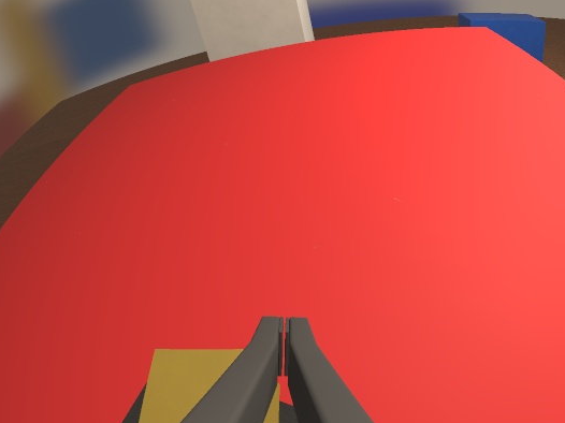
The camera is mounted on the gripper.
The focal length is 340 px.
Relative to the camera, the spot at pixel (x=482, y=194) sits at a depth of 28 centimetres.
The camera sees the spot at pixel (x=469, y=372) at a depth of 17 centimetres.
The range from the camera to the block @ (x=185, y=389) is 15 centimetres.
The distance from the camera to the spot at pixel (x=169, y=127) is 54 centimetres.
From the block @ (x=185, y=389) to the spot at pixel (x=252, y=312) it is 10 centimetres.
From the viewpoint of this photo, the spot at pixel (x=484, y=374) is 17 centimetres away.
